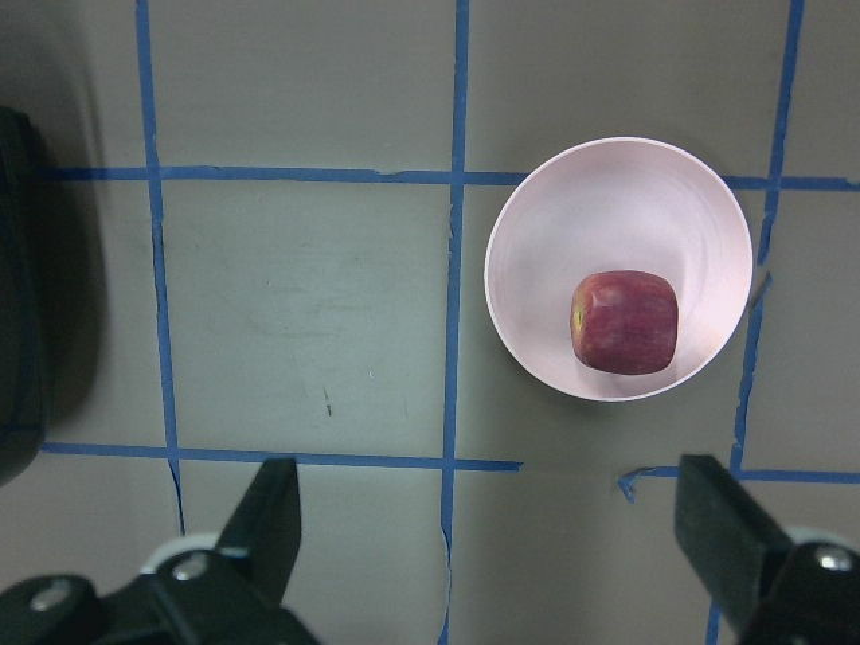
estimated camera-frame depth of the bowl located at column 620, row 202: 0.47 m.
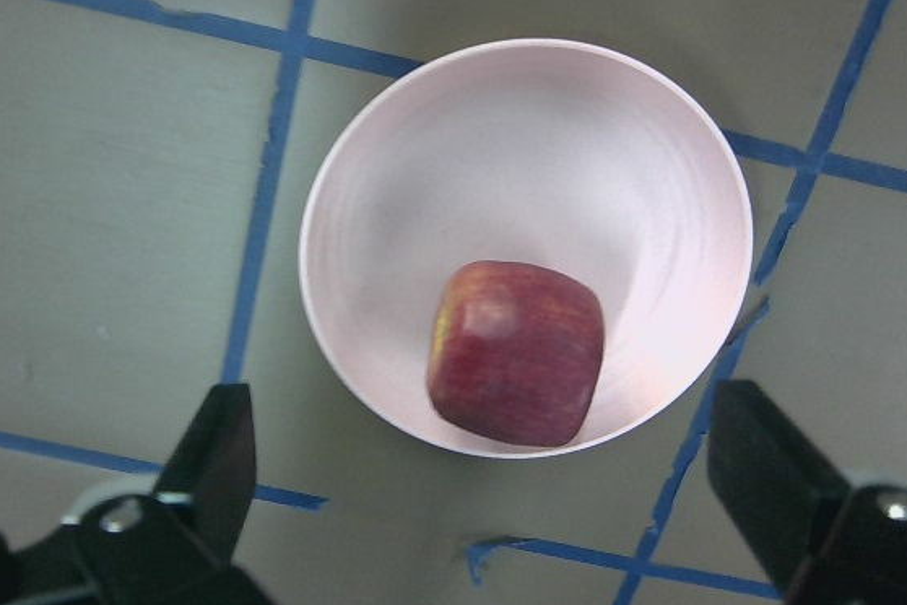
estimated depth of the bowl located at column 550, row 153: 0.34 m.
